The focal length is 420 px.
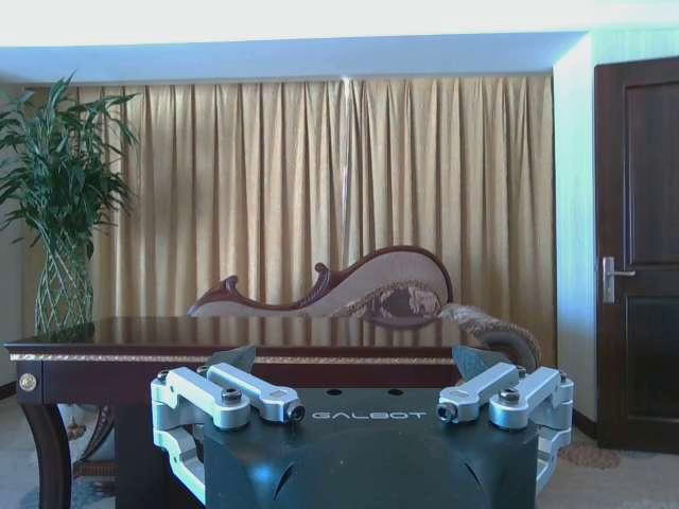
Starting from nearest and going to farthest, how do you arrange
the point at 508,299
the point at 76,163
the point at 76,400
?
the point at 76,400, the point at 76,163, the point at 508,299

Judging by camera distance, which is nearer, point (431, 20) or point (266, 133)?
point (431, 20)

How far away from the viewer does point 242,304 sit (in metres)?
2.585

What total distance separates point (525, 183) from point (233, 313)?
229.8cm

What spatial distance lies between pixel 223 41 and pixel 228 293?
4.875 ft

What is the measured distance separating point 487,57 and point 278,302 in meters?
2.186

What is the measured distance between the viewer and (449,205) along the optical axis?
3106mm

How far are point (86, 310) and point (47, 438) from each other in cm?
176.1

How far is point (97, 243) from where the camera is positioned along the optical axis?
3.181 meters

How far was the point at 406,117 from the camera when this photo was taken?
313.1cm

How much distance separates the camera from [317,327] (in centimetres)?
125.6

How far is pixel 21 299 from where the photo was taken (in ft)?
10.388

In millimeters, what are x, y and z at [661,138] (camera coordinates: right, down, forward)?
(1643, -601, 2068)

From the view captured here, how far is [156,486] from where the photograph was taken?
1.349 metres

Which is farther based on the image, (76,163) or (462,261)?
(462,261)

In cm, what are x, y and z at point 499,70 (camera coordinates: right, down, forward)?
(112.2, -128.0, 281.0)

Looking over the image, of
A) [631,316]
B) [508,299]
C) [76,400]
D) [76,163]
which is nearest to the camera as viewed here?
[76,400]

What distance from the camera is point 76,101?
3109 mm

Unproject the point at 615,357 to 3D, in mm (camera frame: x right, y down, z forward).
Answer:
(1432, 511, 2094)

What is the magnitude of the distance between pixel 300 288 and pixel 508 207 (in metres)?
1.673

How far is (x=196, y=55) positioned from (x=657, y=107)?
2561 mm

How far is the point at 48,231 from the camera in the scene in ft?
8.099

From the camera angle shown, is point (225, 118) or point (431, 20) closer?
point (431, 20)
